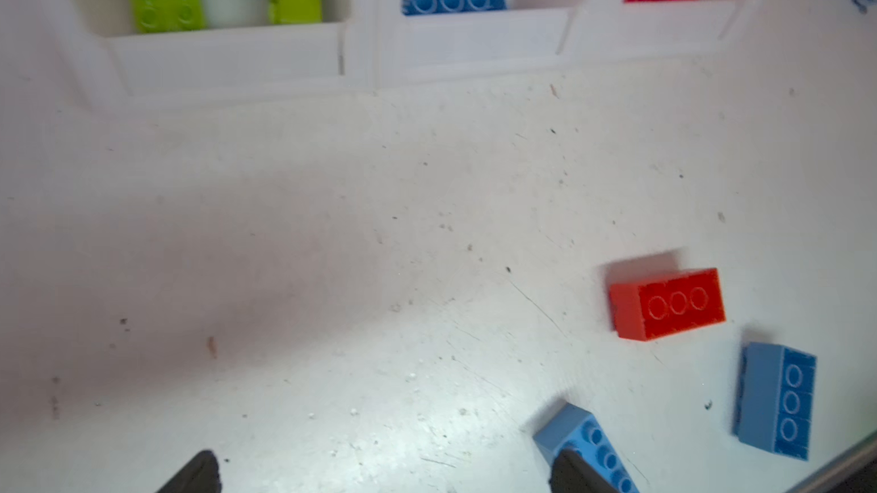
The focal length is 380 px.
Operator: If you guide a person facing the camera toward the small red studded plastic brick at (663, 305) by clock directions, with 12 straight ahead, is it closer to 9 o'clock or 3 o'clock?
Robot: 9 o'clock
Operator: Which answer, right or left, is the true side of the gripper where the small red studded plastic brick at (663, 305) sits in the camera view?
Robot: Right
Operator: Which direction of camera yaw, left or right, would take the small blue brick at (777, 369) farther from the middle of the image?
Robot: Left
